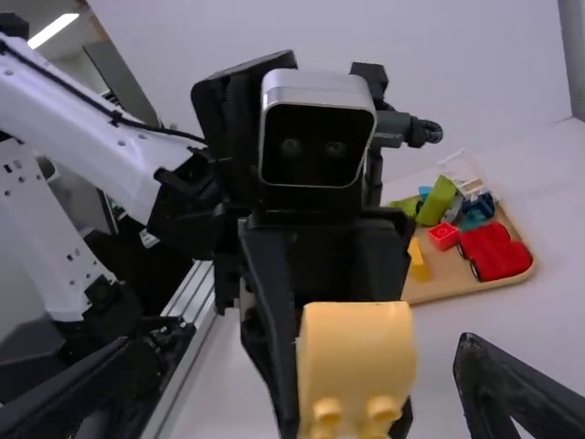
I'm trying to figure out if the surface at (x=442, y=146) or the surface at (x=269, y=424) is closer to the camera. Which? the surface at (x=269, y=424)
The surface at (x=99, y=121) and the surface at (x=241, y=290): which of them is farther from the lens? the surface at (x=99, y=121)
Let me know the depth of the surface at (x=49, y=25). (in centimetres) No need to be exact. 206 centimeters
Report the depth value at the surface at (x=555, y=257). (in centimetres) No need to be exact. 42 centimeters
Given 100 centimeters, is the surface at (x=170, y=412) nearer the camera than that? yes
